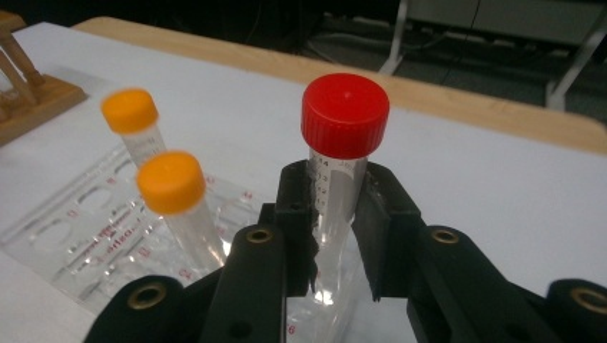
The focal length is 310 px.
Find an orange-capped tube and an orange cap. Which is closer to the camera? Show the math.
Orange-capped tube: pixel (129, 110), depth ≈ 12.8 cm
Orange cap: pixel (171, 185), depth ≈ 9.8 cm
Compare the depths: 9.8 < 12.8
Closer: orange cap
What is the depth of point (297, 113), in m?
0.326
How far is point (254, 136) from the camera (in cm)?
30.1
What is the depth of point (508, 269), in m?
0.202
